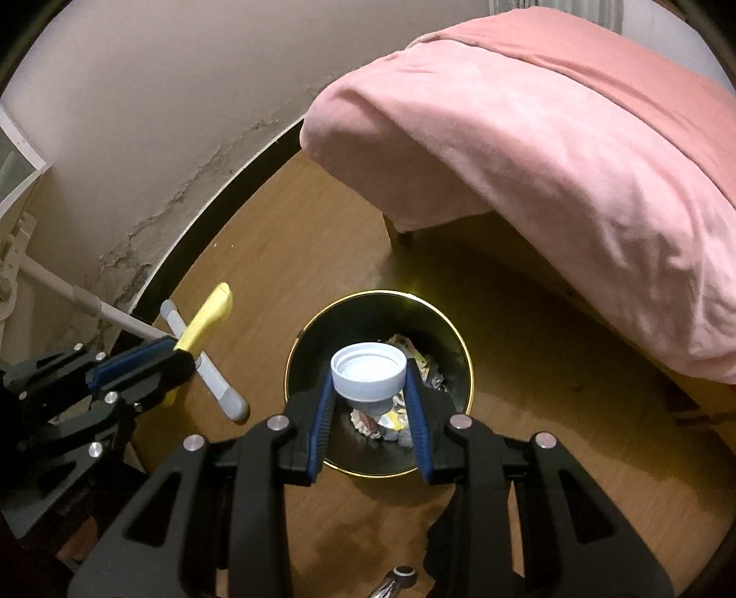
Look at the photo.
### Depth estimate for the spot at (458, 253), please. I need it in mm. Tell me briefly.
Looking through the camera, the spot at (458, 253) is about 651 mm away.

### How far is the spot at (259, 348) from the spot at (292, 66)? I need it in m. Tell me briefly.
distance from the spot at (259, 348) to the spot at (292, 66) is roughly 0.953 m

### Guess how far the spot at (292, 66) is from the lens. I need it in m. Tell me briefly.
From where the picture was taken, the spot at (292, 66) is about 0.717 m away.

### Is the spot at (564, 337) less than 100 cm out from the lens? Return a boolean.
true

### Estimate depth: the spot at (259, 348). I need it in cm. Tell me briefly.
The camera is separated from the spot at (259, 348) by 66.1 cm.

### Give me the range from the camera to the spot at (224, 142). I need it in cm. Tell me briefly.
Along the camera's viewing axis, the spot at (224, 142) is 72.0 cm out.

